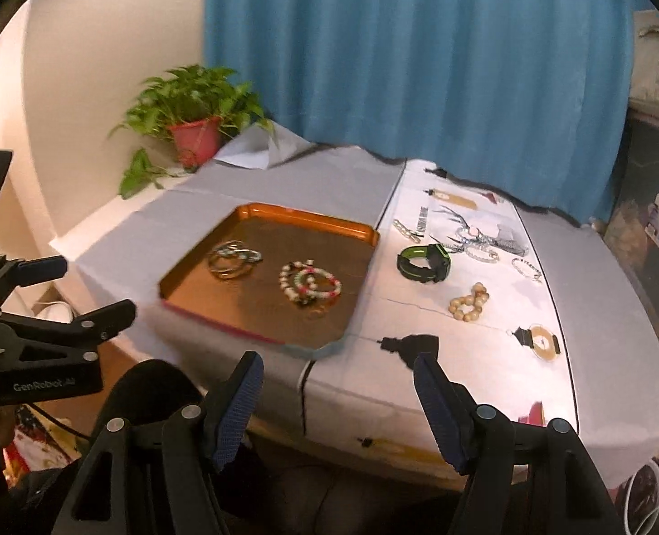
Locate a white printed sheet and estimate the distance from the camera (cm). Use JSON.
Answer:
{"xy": [432, 319], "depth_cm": 31.5}

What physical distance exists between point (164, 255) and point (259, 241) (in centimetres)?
15.9

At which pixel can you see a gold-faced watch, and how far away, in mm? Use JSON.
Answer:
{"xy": [540, 342], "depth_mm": 283}

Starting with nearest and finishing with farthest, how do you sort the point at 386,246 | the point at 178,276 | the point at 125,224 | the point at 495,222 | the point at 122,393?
1. the point at 122,393
2. the point at 178,276
3. the point at 386,246
4. the point at 125,224
5. the point at 495,222

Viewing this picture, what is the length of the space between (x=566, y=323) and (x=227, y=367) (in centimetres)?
47.6

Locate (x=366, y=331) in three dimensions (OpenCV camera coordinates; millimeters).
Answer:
(40, 70, 298)

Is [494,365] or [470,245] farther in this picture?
[470,245]

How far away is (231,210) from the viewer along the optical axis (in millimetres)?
461

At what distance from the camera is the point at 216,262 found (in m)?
0.380

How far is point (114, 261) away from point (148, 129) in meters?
0.357

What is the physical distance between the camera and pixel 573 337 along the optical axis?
0.937 ft

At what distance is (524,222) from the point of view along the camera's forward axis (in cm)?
55.1

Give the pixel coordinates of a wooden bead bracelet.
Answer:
[469, 304]

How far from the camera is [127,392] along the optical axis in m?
0.229

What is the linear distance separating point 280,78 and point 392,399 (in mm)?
803

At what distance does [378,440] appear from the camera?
0.266 metres

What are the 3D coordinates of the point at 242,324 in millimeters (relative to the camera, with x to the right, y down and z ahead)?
(-97, 63, 299)

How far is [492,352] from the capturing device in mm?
275

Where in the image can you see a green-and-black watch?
(423, 263)

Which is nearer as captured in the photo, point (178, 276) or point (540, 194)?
point (178, 276)

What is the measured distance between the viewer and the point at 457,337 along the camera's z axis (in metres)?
0.293
